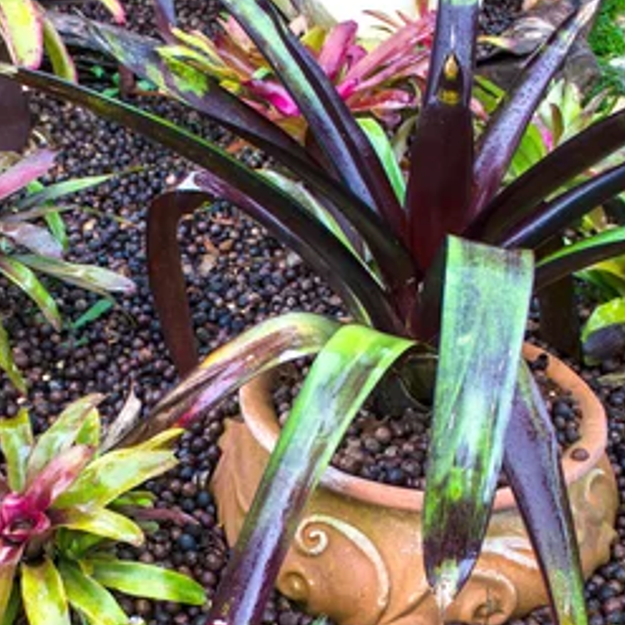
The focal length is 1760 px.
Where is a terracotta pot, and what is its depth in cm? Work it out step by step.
Location: (384, 530)
Endpoints: (223, 520), (611, 530)
Size in pixels = √((611 - 223)² + (530 - 520)²) = 388 px
Real size ≈ 40.5 cm
Distance = focal length × real size / size in pixels = 1760 × 40.5 / 388 = 183.7 cm
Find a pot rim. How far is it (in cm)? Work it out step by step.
Location: (414, 497)
Endpoints: (260, 444), (606, 432)
Size in pixels = √((606 - 260)² + (444 - 432)²) = 346 px
Real size ≈ 37.2 cm
Distance = focal length × real size / size in pixels = 1760 × 37.2 / 346 = 189.2 cm
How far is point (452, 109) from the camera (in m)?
1.621
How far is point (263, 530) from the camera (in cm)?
156.3
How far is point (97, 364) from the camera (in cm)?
234.0
